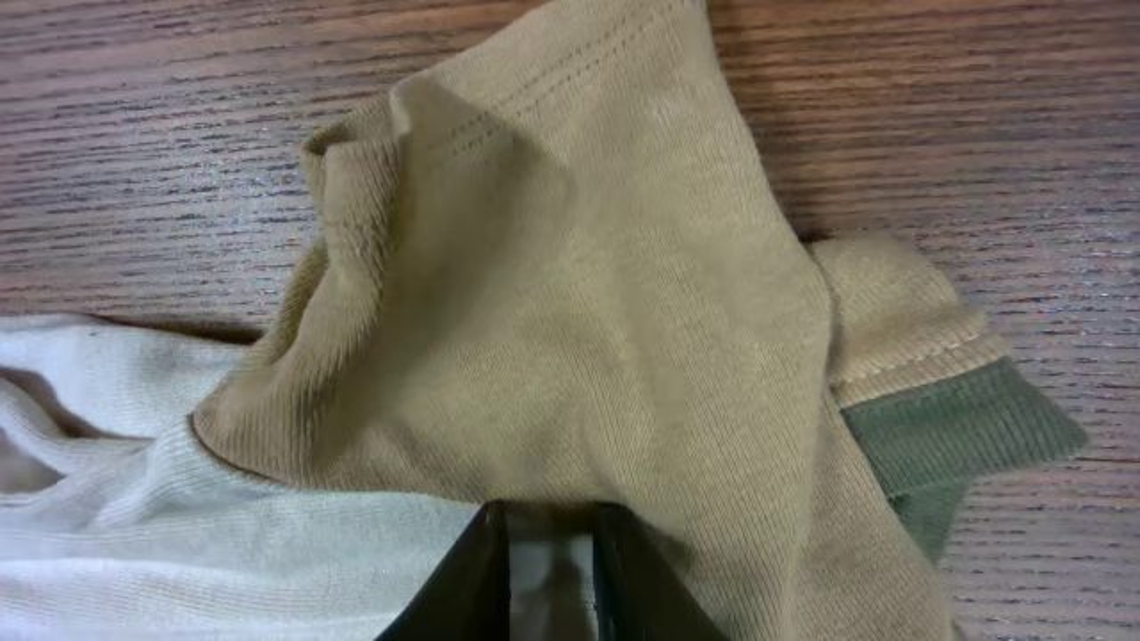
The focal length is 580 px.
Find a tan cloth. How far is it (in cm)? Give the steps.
Pixel: (547, 339)
Endpoints: (311, 181), (906, 385)
Span in pixels = sqrt((906 - 311)^2 + (385 - 181)^2) = 629 px
Physical span ≈ 10.3 cm
Depth = focal length * physical span / span in pixels = 580 * 10.3 / 629 = 9.5 cm
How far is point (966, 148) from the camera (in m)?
0.086
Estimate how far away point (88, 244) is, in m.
0.108
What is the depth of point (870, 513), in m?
0.095
